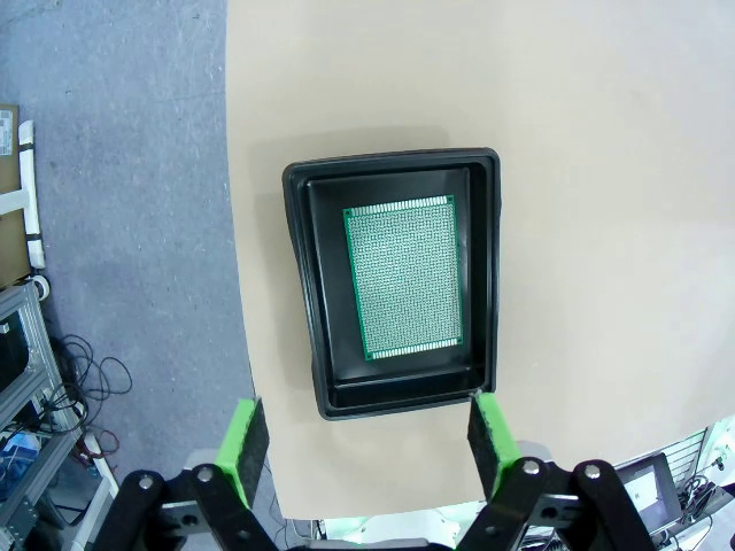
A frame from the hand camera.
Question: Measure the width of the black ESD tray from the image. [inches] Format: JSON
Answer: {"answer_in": 5.1}

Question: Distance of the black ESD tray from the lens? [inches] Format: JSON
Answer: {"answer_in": 12.6}

